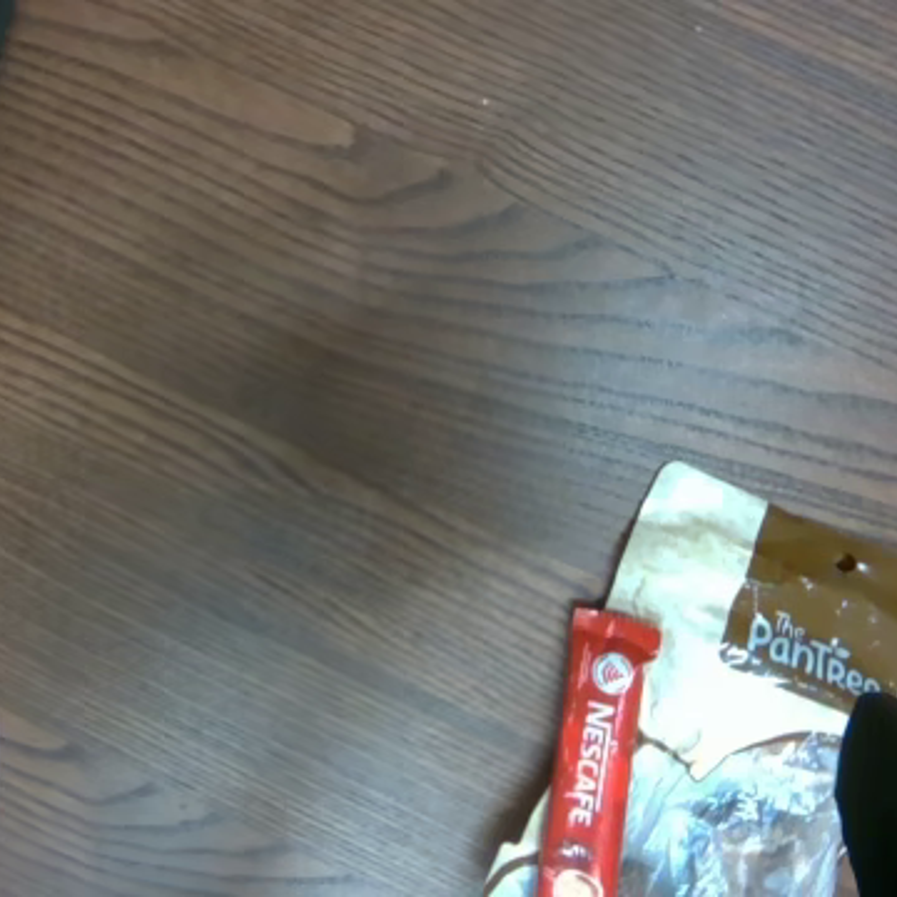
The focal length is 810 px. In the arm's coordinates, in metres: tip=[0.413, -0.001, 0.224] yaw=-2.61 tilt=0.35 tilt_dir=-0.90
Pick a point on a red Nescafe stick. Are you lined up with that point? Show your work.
Red Nescafe stick: at (611, 639)
Going straight down, the gripper lands at: (436, 473)
Gap right in the image ~ 0.068 m
Gap up in the image ~ -0.060 m
Image right, in the arm's axes = (cos(yaw), sin(yaw)) = (cos(-2.61), sin(-2.61)) = (-0.862, -0.507)
Image up, in the arm's axes = (-sin(yaw), cos(yaw)) = (0.507, -0.862)
Move = gap right * image right + gap up * image up = 0.068 * (-0.862, -0.507) + (-0.060) * (0.507, -0.862) = (-0.089, 0.017) m
Target = tip + move = (0.413, -0.001) + (-0.089, 0.017) = (0.324, 0.016) m
Length of the move = sqrt((-0.089)**2 + 0.017**2) = 0.091 m
Lined up (within 0.02 m)? 0.091 >= 0.02, so no
